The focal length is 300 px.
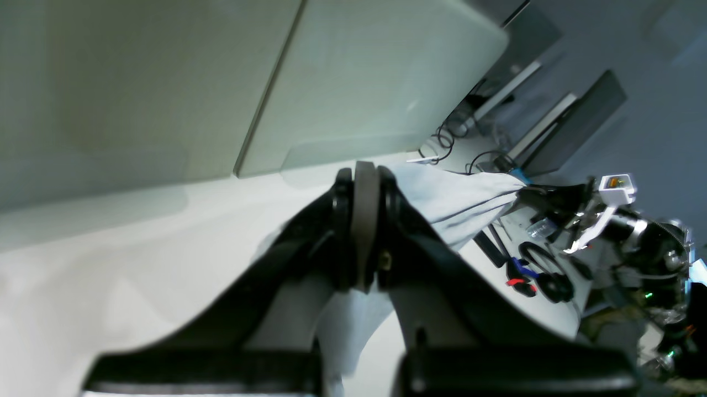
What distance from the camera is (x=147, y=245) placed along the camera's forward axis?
17.46 inches

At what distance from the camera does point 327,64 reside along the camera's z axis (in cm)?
46.5

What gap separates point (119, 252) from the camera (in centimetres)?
42.4

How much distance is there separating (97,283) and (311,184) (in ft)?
1.232

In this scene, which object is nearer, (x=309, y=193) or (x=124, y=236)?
(x=124, y=236)

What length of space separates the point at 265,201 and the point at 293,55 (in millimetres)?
265

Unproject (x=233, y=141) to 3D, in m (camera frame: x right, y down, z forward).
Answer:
(-0.202, -0.097, 0.483)

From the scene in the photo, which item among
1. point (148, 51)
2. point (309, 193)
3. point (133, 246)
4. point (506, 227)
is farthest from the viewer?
point (506, 227)

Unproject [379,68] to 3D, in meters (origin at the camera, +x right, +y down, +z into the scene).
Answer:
(0.036, -0.238, 0.536)

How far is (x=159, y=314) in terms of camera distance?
405 mm

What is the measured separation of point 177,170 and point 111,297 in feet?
0.644

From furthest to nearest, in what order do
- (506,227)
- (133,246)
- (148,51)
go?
(506,227) → (133,246) → (148,51)

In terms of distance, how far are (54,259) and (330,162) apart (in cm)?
48.0

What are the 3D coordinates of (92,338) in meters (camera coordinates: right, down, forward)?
(-0.326, 0.168, 0.361)

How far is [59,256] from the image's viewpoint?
390 mm

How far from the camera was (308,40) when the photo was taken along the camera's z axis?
41.4 cm

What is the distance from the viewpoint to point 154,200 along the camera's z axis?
0.479 m

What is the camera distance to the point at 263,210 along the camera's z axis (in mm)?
555

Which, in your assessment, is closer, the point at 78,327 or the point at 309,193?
the point at 78,327

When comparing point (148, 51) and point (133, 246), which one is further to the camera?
point (133, 246)

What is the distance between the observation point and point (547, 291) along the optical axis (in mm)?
903

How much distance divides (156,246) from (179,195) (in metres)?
0.094

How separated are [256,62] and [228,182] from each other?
24.0 cm
